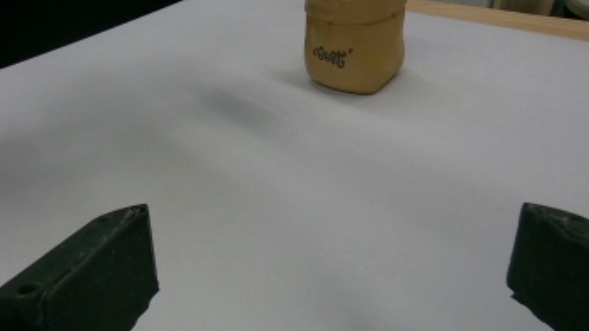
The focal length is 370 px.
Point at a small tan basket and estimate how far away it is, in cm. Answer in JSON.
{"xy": [355, 19], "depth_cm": 26.0}
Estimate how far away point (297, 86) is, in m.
0.329
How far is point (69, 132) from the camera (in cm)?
33.2
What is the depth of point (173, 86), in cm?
37.0
